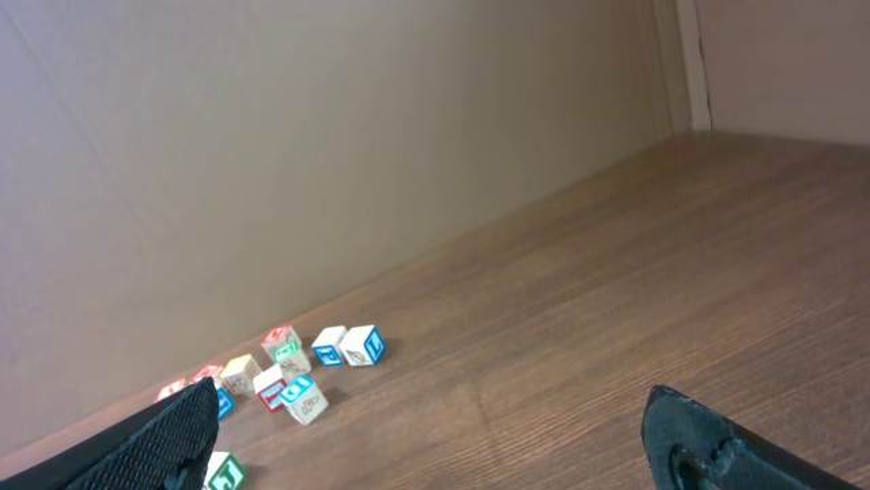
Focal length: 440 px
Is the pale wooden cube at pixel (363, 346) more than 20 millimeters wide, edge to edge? yes
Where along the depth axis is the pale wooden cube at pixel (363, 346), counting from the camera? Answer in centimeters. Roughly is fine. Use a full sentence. The pale wooden cube at pixel (363, 346) sits 45 centimeters from the camera.
